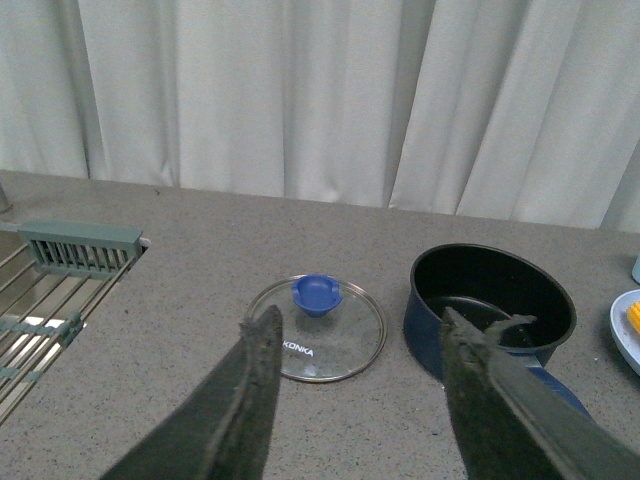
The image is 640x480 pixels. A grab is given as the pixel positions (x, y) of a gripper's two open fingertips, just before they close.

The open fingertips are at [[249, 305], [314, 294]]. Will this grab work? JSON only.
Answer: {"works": false, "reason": "finger_hits_object"}

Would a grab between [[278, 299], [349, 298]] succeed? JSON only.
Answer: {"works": true}

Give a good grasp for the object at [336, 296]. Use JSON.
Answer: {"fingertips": [[283, 312], [347, 310]]}

